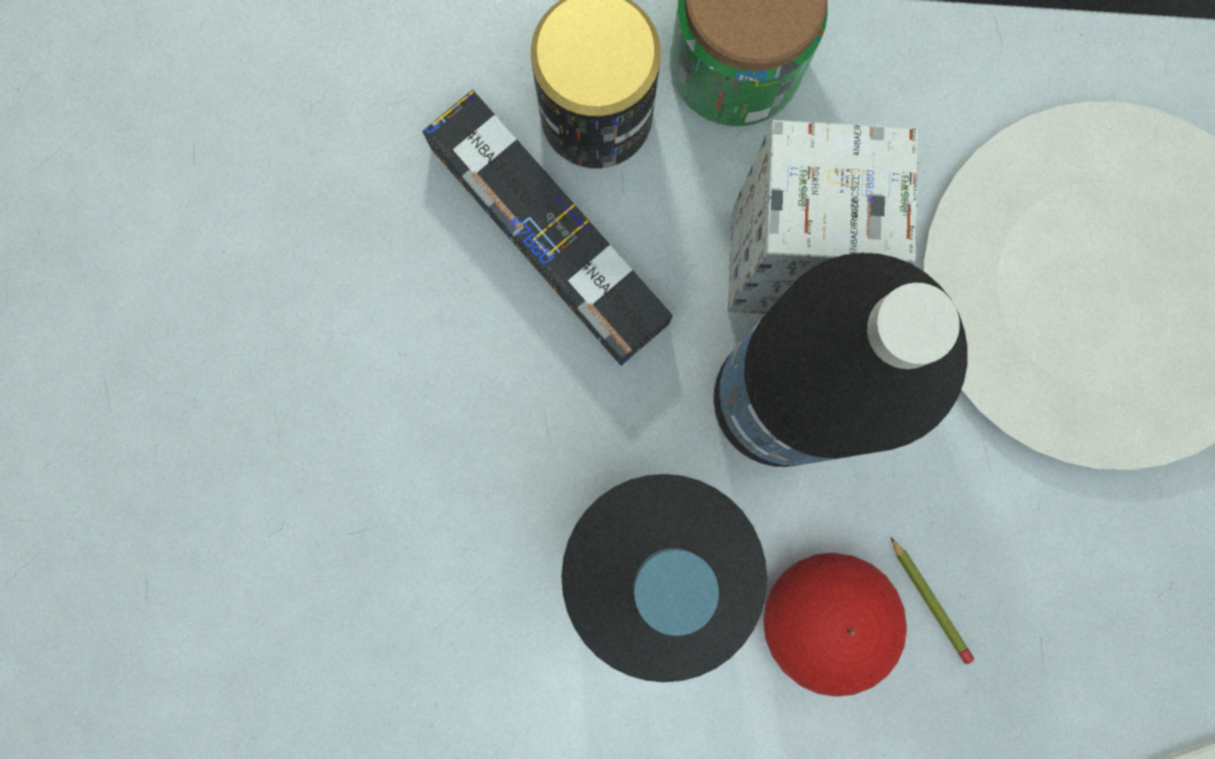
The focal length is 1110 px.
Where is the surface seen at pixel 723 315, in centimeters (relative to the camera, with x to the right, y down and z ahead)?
(7.6, -4.2, 72.1)

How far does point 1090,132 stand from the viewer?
0.723 m

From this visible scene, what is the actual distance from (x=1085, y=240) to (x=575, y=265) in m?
0.334

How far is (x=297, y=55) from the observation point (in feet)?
2.421

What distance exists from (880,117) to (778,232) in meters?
0.233

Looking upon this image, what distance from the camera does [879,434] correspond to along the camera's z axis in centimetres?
46.7

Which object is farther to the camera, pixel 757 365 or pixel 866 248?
pixel 866 248

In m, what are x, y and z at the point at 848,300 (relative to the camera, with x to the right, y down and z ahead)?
(0.097, -0.032, 0.446)

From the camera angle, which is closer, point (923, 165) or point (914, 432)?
point (914, 432)

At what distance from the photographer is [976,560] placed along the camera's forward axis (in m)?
0.705

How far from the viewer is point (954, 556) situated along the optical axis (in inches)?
27.77

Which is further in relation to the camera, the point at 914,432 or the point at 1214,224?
the point at 1214,224

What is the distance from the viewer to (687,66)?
0.677 m

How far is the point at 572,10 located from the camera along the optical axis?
62.8 centimetres

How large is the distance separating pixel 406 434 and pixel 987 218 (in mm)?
400

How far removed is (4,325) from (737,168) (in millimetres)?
487

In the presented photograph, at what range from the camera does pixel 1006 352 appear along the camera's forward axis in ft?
2.335
